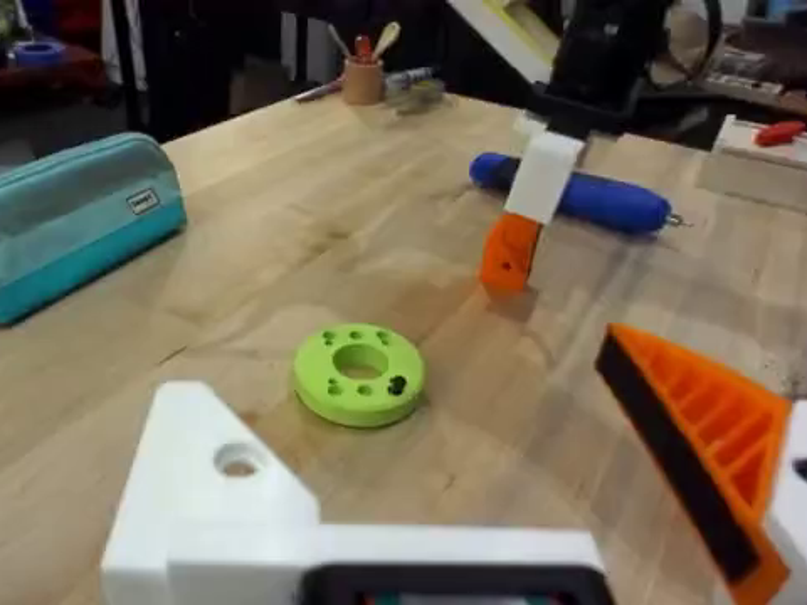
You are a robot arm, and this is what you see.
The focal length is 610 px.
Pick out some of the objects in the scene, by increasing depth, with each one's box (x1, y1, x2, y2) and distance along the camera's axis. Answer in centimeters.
green round disc: [293, 324, 425, 429], 43.3 cm
blue electric screwdriver: [469, 153, 686, 235], 61.7 cm
brown cup: [341, 59, 383, 106], 92.7 cm
blue tape roll: [13, 40, 66, 67], 149.9 cm

